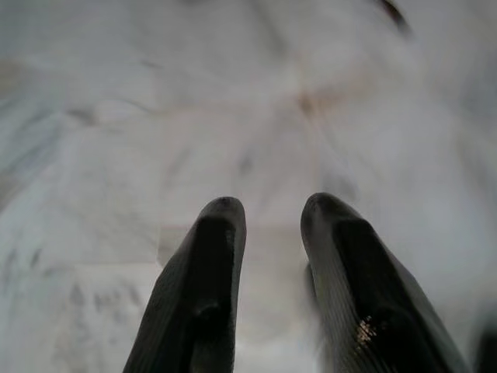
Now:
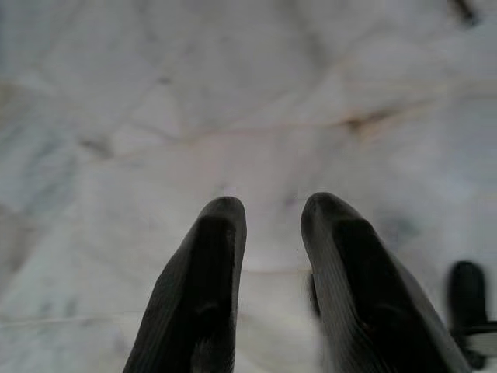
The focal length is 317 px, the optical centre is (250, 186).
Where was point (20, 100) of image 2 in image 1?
[20, 75]
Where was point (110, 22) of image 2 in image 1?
[106, 14]
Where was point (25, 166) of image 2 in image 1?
[16, 131]
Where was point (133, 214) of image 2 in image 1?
[106, 175]
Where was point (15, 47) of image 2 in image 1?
[22, 32]
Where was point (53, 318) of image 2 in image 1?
[21, 269]
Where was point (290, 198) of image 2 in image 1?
[246, 164]
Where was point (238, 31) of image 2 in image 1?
[215, 24]
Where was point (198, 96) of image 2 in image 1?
[175, 76]
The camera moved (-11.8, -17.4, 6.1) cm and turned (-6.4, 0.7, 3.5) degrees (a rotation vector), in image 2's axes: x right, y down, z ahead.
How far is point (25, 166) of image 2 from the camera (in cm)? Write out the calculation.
Same point in image 1: (16, 131)
Lens distortion: small
Corrected for the turn = (16, 131) rotated by (6.4, -0.7, -3.5) degrees = (0, 108)
Parallax in y = 108 − 166 = -58 px
Pixels from centre = 108 − 186 = -78 px
Depth = (focal length × move down − pixels from centre × move ahead) / parallax = (317 × (-17.4) − (-78) × 6.1) / (-58) = (-5515.8 − (-475.8)) / (-58) = -5040 / (-58) = 86.9 cm
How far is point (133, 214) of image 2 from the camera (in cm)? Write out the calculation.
Same point in image 1: (106, 175)
Lens distortion: small
Corrected for the turn = (106, 175) rotated by (6.4, -0.7, -3.5) degrees = (99, 148)
Parallax in y = 148 − 214 = -66 px
Pixels from centre = 148 − 186 = -38 px
Depth = (focal length × move down − pixels from centre × move ahead) / parallax = (317 × (-17.4) − (-38) × 6.1) / (-66) = (-5515.8 − (-231.8)) / (-66) = -5284 / (-66) = 80.1 cm
